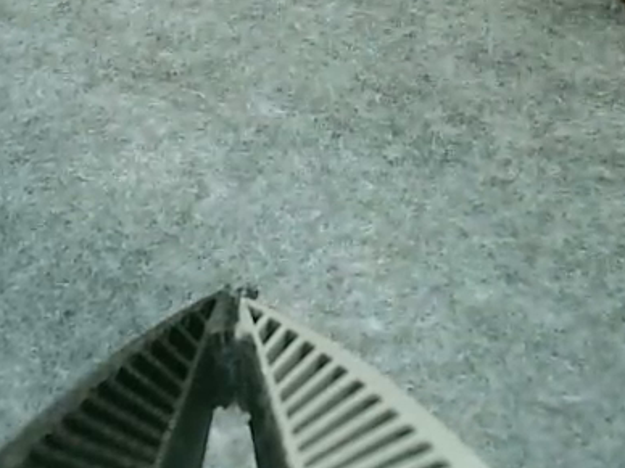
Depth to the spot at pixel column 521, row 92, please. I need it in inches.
approx. 9.0 inches
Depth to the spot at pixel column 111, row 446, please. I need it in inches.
approx. 3.6 inches
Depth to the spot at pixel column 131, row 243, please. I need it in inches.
approx. 8.4 inches
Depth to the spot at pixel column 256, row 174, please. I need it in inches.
approx. 8.7 inches
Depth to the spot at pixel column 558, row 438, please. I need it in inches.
approx. 7.3 inches
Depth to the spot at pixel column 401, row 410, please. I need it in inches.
approx. 3.9 inches
